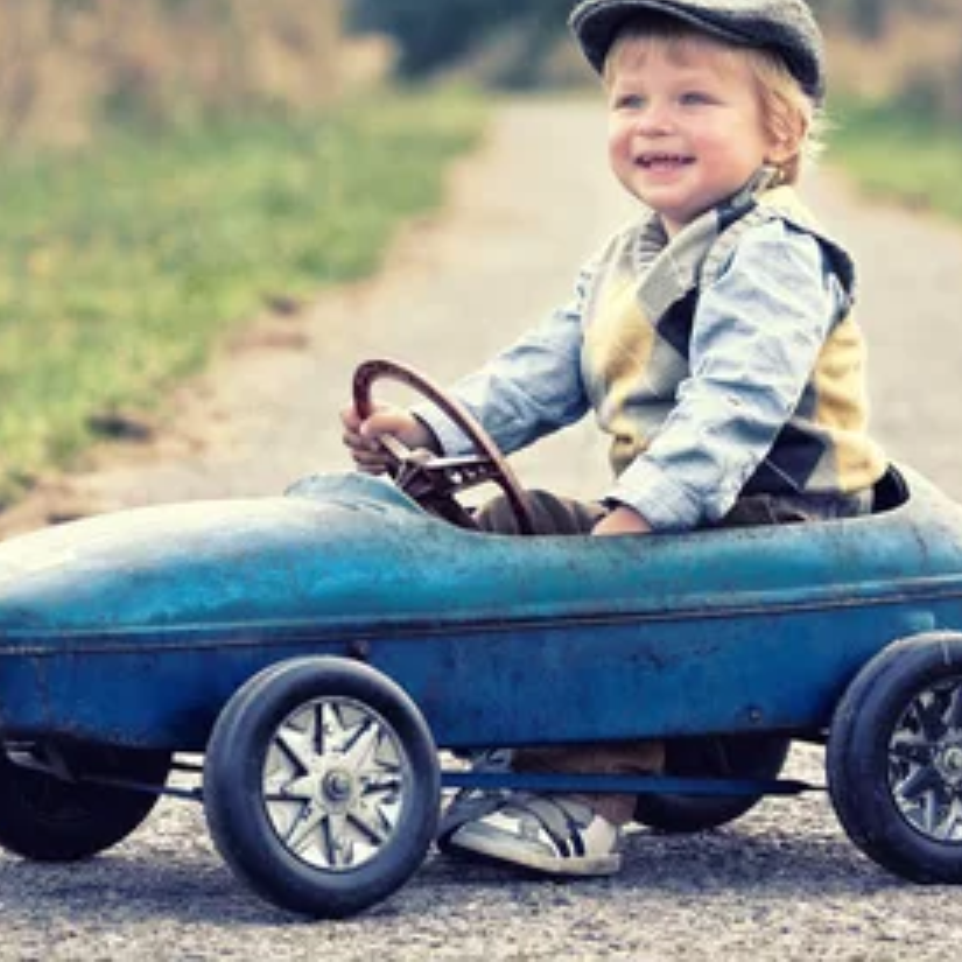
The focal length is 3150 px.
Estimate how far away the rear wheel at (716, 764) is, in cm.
486.7
